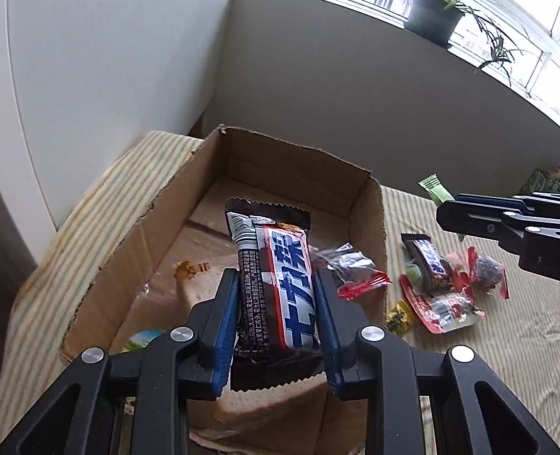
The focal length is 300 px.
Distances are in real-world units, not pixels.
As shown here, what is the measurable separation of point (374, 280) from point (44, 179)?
25.5cm

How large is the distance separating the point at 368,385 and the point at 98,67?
0.29m

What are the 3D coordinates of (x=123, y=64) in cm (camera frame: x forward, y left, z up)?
(24.1, 15.8, 16.0)

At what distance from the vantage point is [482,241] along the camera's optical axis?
0.37 metres

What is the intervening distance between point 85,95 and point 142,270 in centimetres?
15.5

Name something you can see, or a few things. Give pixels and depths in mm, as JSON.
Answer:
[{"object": "brown-and-blue wrapped chocolate bar", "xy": [275, 290], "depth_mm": 109}]

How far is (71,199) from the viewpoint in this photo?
226 millimetres

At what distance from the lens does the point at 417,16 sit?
1.837 feet

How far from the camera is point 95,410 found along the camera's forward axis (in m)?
0.05

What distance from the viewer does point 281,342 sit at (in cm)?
9.8

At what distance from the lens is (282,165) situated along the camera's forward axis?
0.30 metres

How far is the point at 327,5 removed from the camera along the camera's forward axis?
0.54m

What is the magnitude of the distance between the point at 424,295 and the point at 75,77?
372 millimetres

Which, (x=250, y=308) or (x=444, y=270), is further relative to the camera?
(x=444, y=270)

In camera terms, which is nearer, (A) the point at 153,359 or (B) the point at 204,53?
(A) the point at 153,359

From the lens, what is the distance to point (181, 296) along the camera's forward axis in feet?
0.61

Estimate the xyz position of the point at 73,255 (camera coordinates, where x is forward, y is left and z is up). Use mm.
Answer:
(206, 170, -27)

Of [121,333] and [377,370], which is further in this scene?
[121,333]
